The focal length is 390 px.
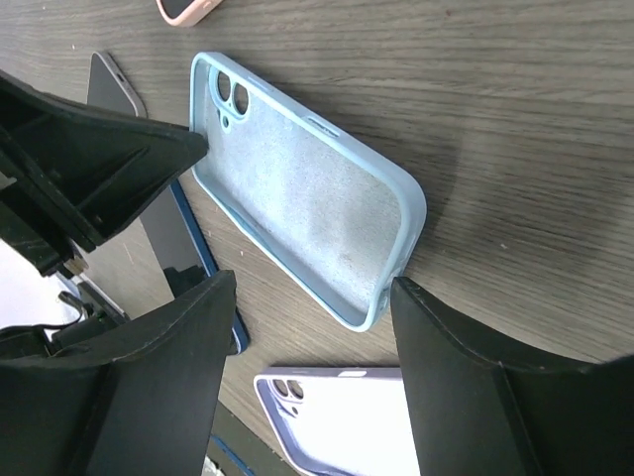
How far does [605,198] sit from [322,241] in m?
0.109

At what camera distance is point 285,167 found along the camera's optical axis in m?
0.186

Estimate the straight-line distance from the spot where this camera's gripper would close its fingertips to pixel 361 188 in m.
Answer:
0.043

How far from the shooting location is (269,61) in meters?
0.180

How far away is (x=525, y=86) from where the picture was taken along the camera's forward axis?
0.115 metres

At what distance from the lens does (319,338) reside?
0.222 meters

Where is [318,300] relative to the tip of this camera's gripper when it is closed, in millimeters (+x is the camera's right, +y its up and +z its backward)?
(3, -12, -35)

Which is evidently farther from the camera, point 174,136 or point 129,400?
point 174,136

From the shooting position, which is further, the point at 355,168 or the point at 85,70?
the point at 85,70

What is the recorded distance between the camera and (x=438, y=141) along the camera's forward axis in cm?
13.8

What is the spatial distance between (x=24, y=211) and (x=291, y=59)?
13.1 cm

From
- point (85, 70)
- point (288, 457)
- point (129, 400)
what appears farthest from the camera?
point (85, 70)

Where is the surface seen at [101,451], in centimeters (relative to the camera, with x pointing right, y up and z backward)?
(-3.7, -3.6, -6.5)

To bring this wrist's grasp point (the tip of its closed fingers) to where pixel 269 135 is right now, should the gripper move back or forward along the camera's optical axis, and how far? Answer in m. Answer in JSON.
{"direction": "forward", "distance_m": 0.038}

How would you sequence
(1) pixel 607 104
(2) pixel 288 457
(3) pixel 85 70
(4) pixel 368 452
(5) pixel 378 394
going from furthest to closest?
(3) pixel 85 70, (2) pixel 288 457, (4) pixel 368 452, (5) pixel 378 394, (1) pixel 607 104

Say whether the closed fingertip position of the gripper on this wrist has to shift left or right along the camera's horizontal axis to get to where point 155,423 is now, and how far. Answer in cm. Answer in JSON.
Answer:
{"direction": "left", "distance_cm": 3.1}

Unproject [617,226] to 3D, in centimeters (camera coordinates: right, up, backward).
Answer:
(8.6, 0.3, -11.1)

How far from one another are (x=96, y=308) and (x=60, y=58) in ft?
0.998

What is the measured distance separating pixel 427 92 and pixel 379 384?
133 mm

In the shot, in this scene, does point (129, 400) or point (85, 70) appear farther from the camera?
point (85, 70)

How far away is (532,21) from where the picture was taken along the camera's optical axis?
109 mm

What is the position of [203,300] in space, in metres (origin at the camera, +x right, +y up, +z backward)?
(-0.033, -0.018, -0.111)

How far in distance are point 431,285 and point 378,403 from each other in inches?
2.98

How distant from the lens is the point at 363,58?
148 mm

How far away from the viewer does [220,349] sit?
5.07 inches

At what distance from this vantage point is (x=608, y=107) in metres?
0.103

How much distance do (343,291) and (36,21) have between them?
1.293 ft
